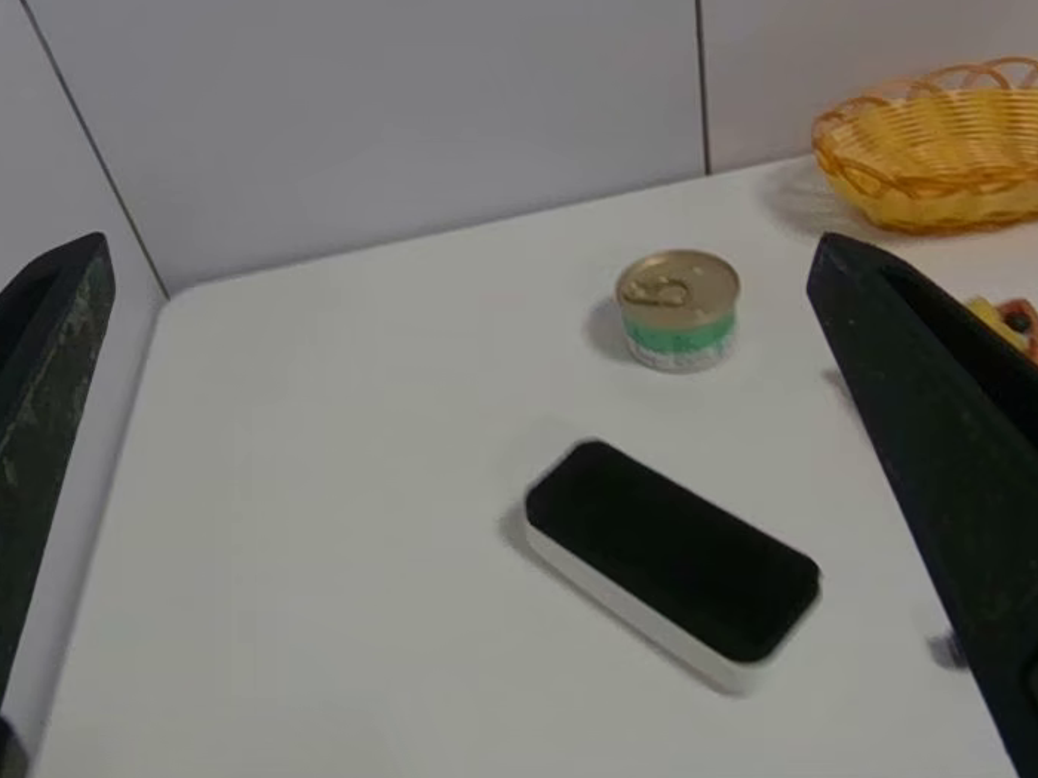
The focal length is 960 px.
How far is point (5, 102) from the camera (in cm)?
54.2
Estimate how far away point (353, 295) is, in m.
0.635
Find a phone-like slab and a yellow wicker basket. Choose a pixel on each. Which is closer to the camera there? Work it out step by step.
Phone-like slab: at (670, 563), depth ≈ 39.3 cm
Yellow wicker basket: at (988, 140), depth ≈ 56.0 cm
Compare the depths: 39.3 < 56.0
Closer to the camera: phone-like slab
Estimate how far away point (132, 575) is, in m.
0.505
